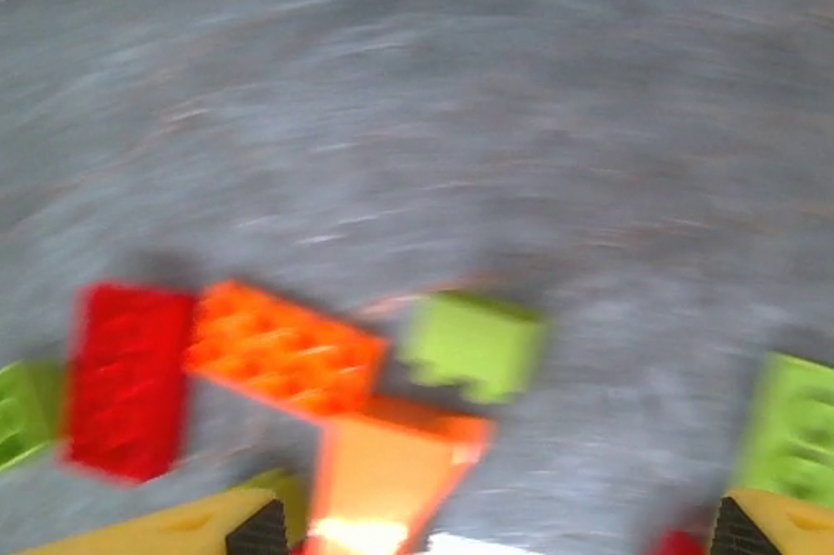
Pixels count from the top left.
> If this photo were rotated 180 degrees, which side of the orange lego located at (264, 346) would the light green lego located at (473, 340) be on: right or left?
Left
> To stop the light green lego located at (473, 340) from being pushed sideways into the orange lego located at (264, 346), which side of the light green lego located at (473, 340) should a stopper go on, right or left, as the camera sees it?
Left
